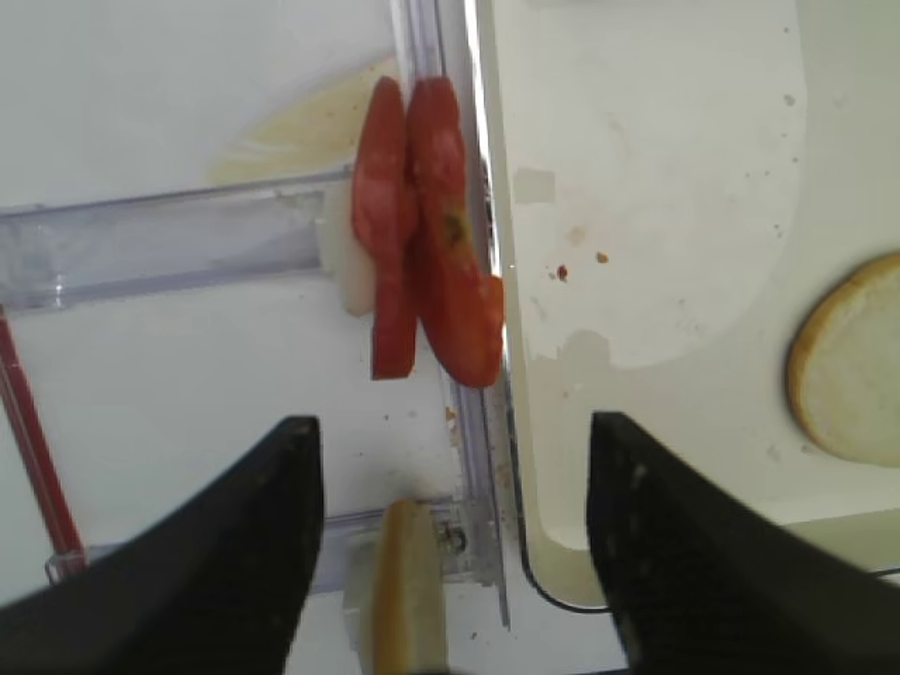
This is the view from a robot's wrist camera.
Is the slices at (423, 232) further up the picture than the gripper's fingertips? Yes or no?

Yes.

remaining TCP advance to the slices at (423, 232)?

9.1 cm.

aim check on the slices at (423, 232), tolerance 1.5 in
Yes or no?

Yes.

